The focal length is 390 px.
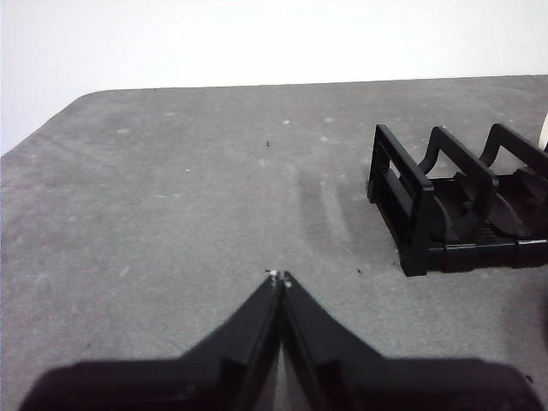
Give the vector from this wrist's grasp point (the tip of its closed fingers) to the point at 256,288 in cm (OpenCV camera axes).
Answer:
(-1.8, 3.5, 15.9)

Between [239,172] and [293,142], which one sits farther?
[293,142]

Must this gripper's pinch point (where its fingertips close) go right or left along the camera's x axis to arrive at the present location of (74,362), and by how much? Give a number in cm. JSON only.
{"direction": "left", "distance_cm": 12.7}

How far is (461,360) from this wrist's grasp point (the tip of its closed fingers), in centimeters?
8.0

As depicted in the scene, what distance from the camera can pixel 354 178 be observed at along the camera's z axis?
0.431 metres

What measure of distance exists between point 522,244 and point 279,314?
264mm

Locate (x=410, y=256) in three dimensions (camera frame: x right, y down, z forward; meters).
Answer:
(0.098, 0.038, 0.295)

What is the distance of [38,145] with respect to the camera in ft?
1.697

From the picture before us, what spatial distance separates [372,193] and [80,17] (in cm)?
60.7

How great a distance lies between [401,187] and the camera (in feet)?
1.099

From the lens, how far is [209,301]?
28.1 centimetres

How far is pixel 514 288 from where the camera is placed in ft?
0.947

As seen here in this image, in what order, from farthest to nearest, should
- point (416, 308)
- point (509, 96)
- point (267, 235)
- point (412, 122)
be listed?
point (509, 96), point (412, 122), point (267, 235), point (416, 308)

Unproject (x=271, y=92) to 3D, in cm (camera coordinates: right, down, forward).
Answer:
(-1.5, -20.3, 69.8)

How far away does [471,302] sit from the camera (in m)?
0.278

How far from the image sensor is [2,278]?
12.02 inches

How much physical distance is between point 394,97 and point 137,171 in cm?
44.0

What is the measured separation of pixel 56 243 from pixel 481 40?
0.769 meters

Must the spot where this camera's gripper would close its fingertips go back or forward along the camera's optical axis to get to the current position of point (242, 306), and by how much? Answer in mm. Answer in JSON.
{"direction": "back", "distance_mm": 31}

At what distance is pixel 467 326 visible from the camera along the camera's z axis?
260mm

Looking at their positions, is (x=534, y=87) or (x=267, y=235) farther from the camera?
(x=534, y=87)

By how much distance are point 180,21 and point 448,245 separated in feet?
1.981

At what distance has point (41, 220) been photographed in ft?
1.218

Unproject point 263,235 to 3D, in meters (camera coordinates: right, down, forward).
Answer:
(-0.015, 0.027, 0.345)

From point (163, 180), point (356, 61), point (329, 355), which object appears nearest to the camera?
point (329, 355)

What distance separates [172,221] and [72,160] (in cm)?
20.4
